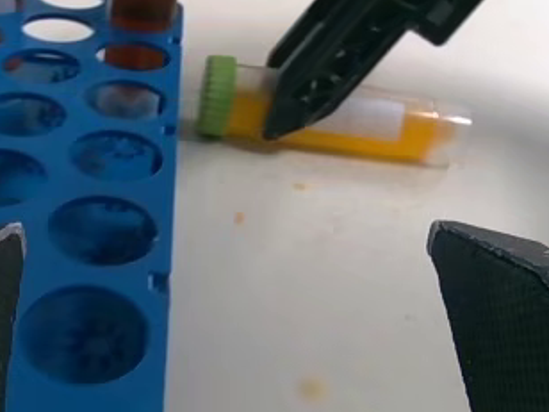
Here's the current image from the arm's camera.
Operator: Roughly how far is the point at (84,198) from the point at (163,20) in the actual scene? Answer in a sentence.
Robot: They're about 118 mm apart.
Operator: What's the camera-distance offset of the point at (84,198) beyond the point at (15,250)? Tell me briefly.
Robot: Roughly 88 mm farther from the camera.
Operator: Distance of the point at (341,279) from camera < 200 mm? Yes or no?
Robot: No
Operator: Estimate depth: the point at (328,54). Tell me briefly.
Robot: Depth: 278 mm.
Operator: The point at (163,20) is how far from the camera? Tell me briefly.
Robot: Roughly 275 mm from the viewpoint.
